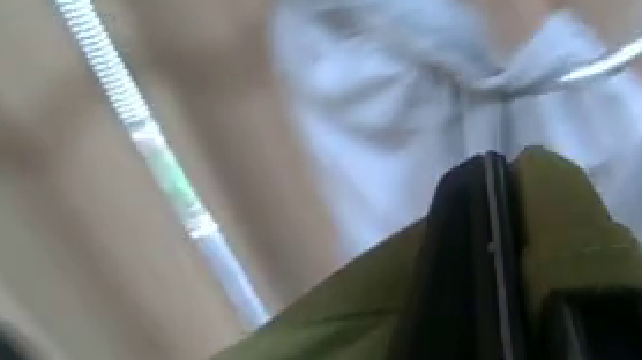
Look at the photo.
Between the spot at pixel (377, 153) and the spot at pixel (590, 118), the greater distance from the camera belongs to the spot at pixel (377, 153).
The spot at pixel (188, 190) sits deeper in the scene than the spot at pixel (469, 93), by 38.2 cm.
Between the spot at pixel (204, 81) and the spot at pixel (375, 146), the greater distance from the camera belongs to the spot at pixel (204, 81).
